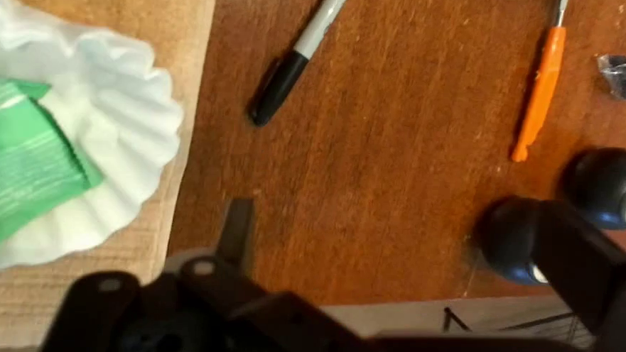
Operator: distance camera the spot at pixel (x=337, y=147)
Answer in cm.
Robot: 35.3
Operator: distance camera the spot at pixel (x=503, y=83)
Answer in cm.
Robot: 38.7
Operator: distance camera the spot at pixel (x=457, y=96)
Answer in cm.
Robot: 37.5
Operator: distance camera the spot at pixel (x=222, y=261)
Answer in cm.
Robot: 11.8
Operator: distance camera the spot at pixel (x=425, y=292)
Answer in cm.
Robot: 44.2
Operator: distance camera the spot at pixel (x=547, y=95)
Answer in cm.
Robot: 39.0
